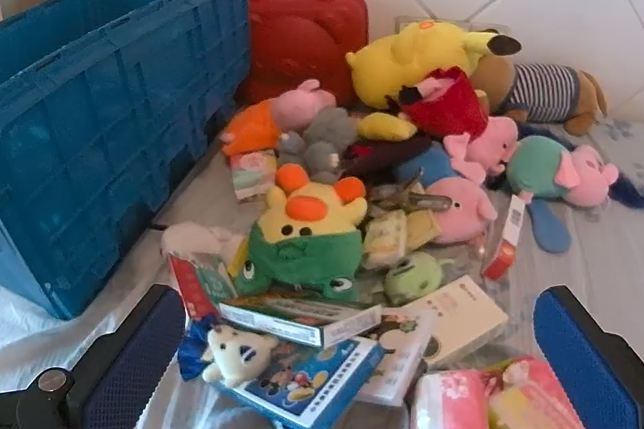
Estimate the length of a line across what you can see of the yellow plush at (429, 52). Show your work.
Real size ≈ 22.4 cm
Opposite edges: (354, 83), (481, 31)
Size in the image = √((481 - 354)² + (83 - 31)²) = 137 px
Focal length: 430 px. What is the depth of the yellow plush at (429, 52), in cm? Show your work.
Distance = focal length · real size / size in the image = 430 · 22.4 / 137 = 70.3 cm
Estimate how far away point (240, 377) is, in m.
0.324
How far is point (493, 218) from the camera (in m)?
0.523
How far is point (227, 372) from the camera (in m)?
0.326
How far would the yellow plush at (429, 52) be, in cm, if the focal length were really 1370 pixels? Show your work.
Distance = focal length · real size / size in the image = 1370 · 22.4 / 137 = 224.0 cm
